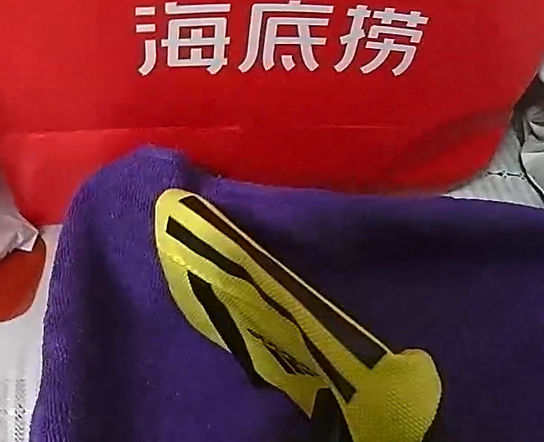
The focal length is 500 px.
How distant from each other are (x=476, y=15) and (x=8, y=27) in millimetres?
158

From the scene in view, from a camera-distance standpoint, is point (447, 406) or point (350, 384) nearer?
point (350, 384)

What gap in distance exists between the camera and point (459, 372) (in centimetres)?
18.0

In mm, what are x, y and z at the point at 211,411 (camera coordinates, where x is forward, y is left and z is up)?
(165, 23, -65)

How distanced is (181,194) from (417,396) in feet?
0.31

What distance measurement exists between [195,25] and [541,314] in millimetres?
186

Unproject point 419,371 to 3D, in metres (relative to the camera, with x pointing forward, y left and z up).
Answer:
(0.090, -0.028, -0.029)

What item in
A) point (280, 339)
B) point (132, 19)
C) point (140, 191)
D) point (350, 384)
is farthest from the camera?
point (140, 191)

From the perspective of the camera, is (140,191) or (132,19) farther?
(140,191)

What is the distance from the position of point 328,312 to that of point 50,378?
0.09m

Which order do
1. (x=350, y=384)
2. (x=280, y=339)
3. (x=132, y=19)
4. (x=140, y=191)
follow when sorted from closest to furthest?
(x=350, y=384)
(x=280, y=339)
(x=132, y=19)
(x=140, y=191)

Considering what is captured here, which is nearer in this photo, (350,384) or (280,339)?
(350,384)

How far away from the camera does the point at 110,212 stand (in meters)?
0.17

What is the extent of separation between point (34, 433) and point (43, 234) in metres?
0.10

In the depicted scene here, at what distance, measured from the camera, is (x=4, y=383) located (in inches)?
6.53

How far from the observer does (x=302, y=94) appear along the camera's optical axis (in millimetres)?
176

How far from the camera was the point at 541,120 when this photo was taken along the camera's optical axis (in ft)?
0.78

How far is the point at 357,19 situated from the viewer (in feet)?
0.50

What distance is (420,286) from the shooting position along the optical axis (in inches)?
7.90

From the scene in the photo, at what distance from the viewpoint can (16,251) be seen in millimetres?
203

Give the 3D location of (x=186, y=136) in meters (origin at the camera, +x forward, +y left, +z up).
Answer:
(0.184, 0.032, 0.032)

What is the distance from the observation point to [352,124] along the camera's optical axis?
190mm

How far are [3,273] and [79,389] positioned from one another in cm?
8.5
